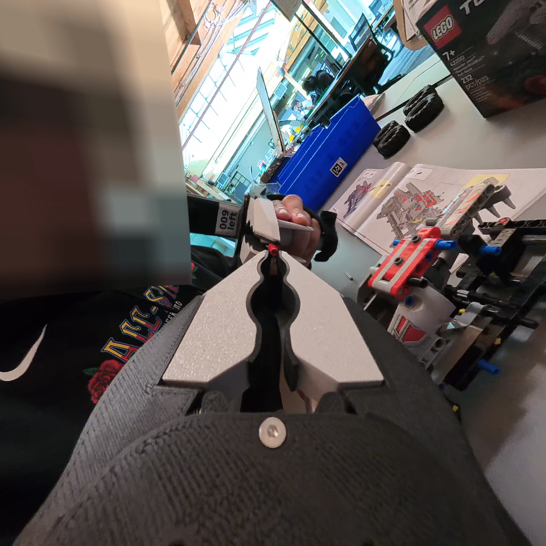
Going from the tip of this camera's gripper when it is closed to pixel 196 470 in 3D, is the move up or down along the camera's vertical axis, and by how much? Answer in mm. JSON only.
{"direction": "down", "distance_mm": 52}

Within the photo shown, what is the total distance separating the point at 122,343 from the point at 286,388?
0.676ft

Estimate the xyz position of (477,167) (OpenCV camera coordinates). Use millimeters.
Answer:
(223, -115, 250)

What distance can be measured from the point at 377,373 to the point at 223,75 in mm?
6642

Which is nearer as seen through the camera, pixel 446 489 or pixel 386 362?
pixel 446 489

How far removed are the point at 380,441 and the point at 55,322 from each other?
316 mm

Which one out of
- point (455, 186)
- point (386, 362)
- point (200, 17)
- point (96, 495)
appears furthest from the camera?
point (200, 17)

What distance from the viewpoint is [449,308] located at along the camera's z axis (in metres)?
0.119

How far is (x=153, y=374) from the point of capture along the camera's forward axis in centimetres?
6.5

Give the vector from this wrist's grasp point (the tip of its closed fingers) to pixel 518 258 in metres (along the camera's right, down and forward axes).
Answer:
(0.175, 0.004, 0.011)

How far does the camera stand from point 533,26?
189mm

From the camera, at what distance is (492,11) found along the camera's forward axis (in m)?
0.198

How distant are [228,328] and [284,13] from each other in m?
3.909

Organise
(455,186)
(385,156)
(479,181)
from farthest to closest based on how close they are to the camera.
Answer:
(385,156), (455,186), (479,181)

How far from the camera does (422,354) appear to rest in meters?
0.120

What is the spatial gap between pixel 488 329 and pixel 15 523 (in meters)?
0.341

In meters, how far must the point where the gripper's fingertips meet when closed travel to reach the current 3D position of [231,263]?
0.284

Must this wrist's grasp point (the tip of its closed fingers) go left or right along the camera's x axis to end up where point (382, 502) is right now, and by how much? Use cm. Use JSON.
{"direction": "right", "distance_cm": 2.0}

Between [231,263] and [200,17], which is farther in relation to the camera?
[200,17]

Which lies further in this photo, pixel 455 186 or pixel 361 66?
pixel 361 66

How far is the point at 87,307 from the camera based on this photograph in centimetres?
26.1

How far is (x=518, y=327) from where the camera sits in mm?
145

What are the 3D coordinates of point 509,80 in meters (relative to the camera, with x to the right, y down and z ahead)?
(0.241, -0.196, 0.233)

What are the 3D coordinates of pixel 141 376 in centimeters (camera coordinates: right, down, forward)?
(-3.7, 2.9, 6.4)

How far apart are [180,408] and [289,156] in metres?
1.738

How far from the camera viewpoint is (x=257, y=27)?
4.574 meters

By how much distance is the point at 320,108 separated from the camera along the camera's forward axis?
9.972 ft
